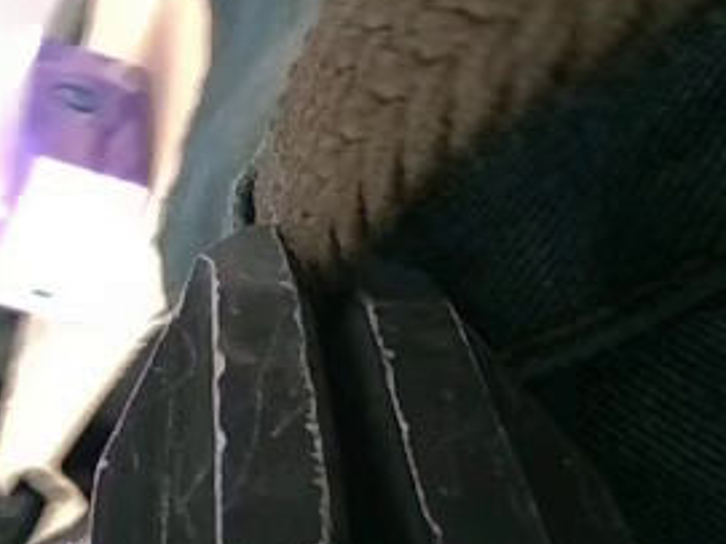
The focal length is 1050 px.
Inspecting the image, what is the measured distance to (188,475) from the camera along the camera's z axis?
2.51 inches

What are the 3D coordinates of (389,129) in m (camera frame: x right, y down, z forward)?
(0.002, -0.011, 0.078)

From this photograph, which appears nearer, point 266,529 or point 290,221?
point 266,529

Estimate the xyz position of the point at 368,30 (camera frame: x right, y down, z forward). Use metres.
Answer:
(0.000, -0.018, 0.080)

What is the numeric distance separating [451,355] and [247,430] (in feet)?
0.051

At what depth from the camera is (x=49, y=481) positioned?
208 millimetres

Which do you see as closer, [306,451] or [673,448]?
[306,451]

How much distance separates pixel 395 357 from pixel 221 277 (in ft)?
0.045

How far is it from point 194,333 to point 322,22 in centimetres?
2.9

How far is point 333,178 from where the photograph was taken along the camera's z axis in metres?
0.081

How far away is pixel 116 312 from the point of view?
506mm

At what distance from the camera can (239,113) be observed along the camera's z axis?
36.5 centimetres

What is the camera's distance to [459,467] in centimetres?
6.6

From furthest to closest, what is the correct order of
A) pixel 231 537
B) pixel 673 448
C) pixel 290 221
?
pixel 673 448 > pixel 290 221 > pixel 231 537

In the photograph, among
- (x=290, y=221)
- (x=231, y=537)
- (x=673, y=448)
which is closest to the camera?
(x=231, y=537)

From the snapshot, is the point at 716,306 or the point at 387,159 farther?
the point at 716,306

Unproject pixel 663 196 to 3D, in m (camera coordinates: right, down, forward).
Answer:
(0.028, -0.007, 0.103)

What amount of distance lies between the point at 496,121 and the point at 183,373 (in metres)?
0.028

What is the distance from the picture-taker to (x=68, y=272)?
524mm

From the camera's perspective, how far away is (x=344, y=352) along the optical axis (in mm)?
76

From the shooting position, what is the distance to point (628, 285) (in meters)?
0.105

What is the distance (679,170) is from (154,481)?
0.198ft

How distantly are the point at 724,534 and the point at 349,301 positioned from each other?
4.6cm
